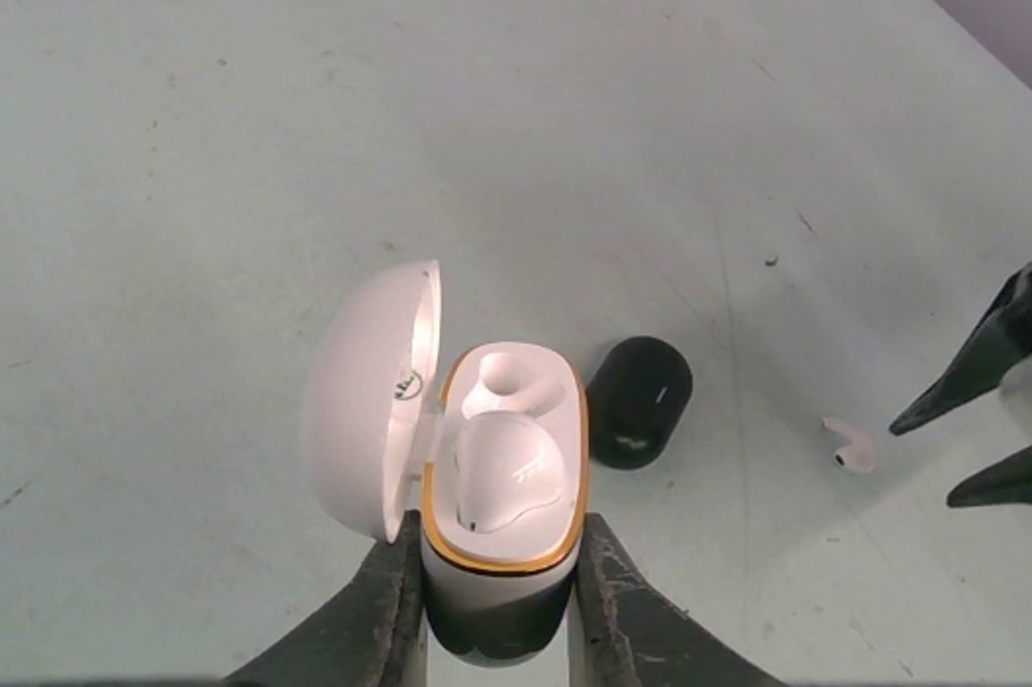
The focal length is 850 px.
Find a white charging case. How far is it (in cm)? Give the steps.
Location: (381, 426)
Opposite edges: (321, 347), (579, 540)
Apparent size = sqrt((579 - 321)^2 + (540 - 347)^2) = 322 px
True size: about 4.2 cm
Distance = focal length * true size / apparent size = 850 * 4.2 / 322 = 11.1 cm
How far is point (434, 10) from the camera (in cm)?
48.3
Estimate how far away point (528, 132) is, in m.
0.447
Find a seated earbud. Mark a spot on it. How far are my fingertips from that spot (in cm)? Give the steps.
Where the fingertips would meet: pixel (510, 530), depth: about 14.9 cm
Seated earbud: pixel (509, 458), depth: about 11.0 cm
Ahead = object depth - fingertip depth = 11.0 - 14.9 = -3.9 cm
Right of the fingertips: about 0.1 cm
Down from the fingertips: about -1.4 cm
Straight-line distance = sqrt(ahead^2 + right^2 + down^2) = sqrt((-3.9)^2 + 0.1^2 + (-1.4)^2) = 4.1 cm
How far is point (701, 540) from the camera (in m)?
0.341
